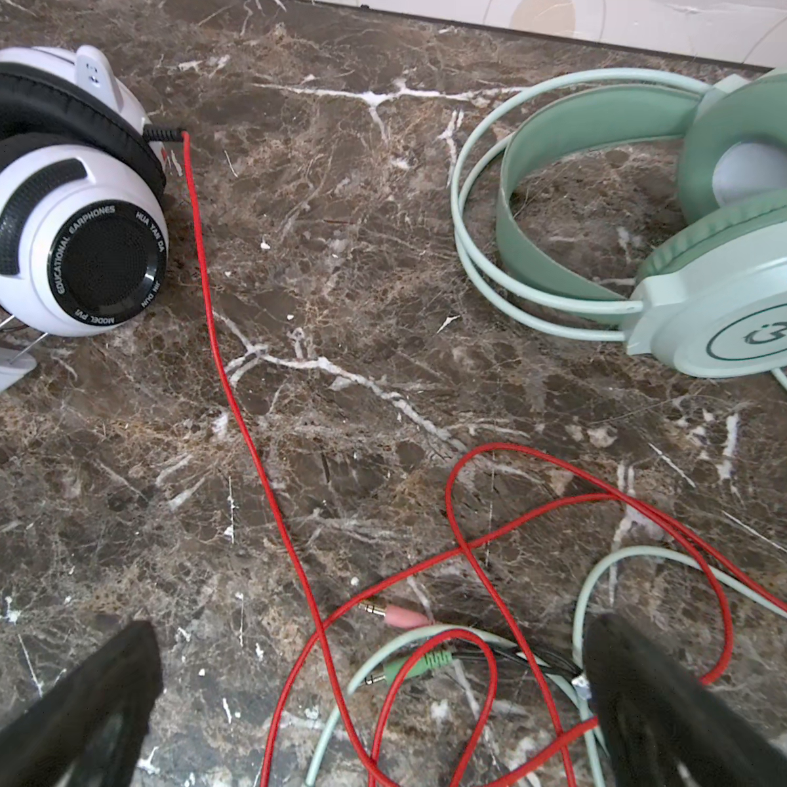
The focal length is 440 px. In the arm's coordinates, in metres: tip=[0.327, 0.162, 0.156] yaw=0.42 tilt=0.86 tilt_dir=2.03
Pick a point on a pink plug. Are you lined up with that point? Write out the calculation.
Pink plug: pixel (400, 618)
Where the gripper would land if lowered straight down: (385, 606)
Gap right in the picture ≈ 0.007 m
Gap up in the picture ≈ -0.005 m
Picture right, in the arm's axes = (cos(yaw), sin(yaw)) = (cos(0.42), sin(0.42)) = (0.913, 0.408)
Picture up, in the arm's axes = (-sin(yaw), cos(yaw)) = (-0.408, 0.913)
Move = gap right × picture right + gap up × picture up = 0.007 × (0.913, 0.408) + (-0.005) × (-0.408, 0.913) = (0.008, -0.002) m
Target = tip + move = (0.327, 0.162) + (0.008, -0.002) = (0.335, 0.160) m
Distance to move = √(0.008² + (-0.002)²) = 0.008 m
Lined up (within 0.02 m)? 0.008 < 0.02, so yes
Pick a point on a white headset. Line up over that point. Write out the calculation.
White headset: pixel (59, 184)
Where the gripper would land if lowered straight down: (385, 606)
Gap right in the picture ≈ -0.156 m
Gap up in the picture ≈ 0.181 m
Picture right, in the arm's axes = (cos(yaw), sin(yaw)) = (cos(0.42), sin(0.42)) = (0.913, 0.408)
Picture up, in the arm's axes = (-sin(yaw), cos(yaw)) = (-0.408, 0.913)
Move = gap right × picture right + gap up × picture up = -0.156 × (0.913, 0.408) + 0.181 × (-0.408, 0.913) = (-0.216, 0.102) m
Target = tip + move = (0.327, 0.162) + (-0.216, 0.102) = (0.111, 0.264) m
Distance to move = √((-0.216)² + 0.102²) = 0.239 m
Lined up before moving (within 0.02 m)? 0.239 ≥ 0.02, so no
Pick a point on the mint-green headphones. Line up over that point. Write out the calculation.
Mint-green headphones: pixel (780, 274)
Where the gripper would land if lowered straight down: (385, 606)
Gap right in the picture ≈ 0.168 m
Gap up in the picture ≈ 0.120 m
Picture right, in the arm's axes = (cos(yaw), sin(yaw)) = (cos(0.42), sin(0.42)) = (0.913, 0.408)
Picture up, in the arm's axes = (-sin(yaw), cos(yaw)) = (-0.408, 0.913)
Move = gap right × picture right + gap up × picture up = 0.168 × (0.913, 0.408) + 0.120 × (-0.408, 0.913) = (0.104, 0.178) m
Target = tip + move = (0.327, 0.162) + (0.104, 0.178) = (0.431, 0.340) m
Distance to move = √(0.104² + 0.178²) = 0.206 m
Lined up before moving (within 0.02 m)? 0.206 ≥ 0.02, so no
